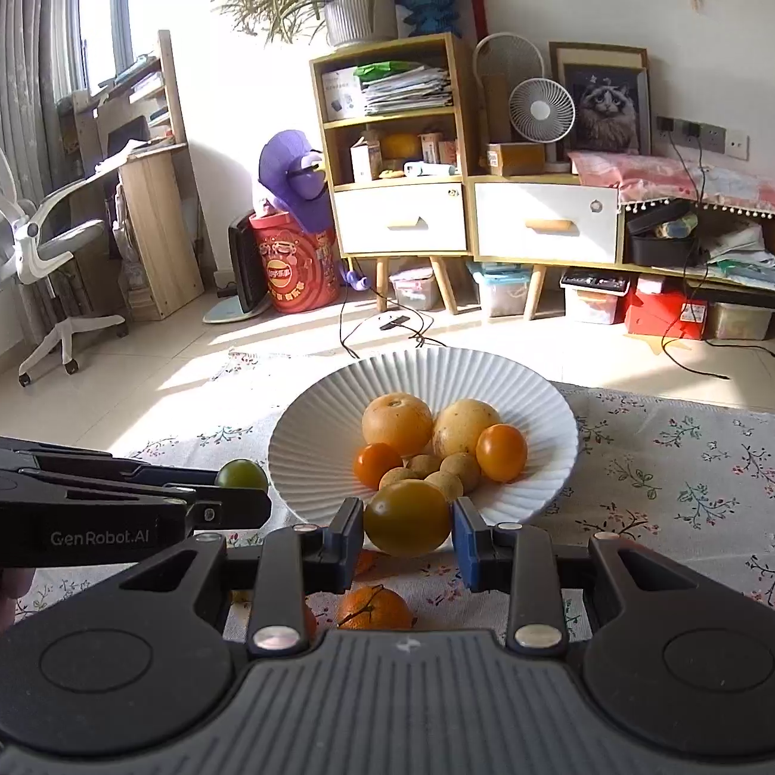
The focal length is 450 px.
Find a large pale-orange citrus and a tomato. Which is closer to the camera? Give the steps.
Large pale-orange citrus: pixel (398, 422), depth ≈ 29.5 cm
Tomato: pixel (406, 518), depth ≈ 13.2 cm
Comparison: 13.2 < 29.5
Answer: tomato
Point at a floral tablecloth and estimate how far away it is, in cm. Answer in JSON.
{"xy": [738, 490], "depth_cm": 25.1}
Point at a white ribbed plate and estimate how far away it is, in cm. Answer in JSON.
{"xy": [315, 440], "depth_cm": 31.7}
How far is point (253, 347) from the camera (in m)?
1.256
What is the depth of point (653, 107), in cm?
89.6
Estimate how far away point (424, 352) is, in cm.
37.7
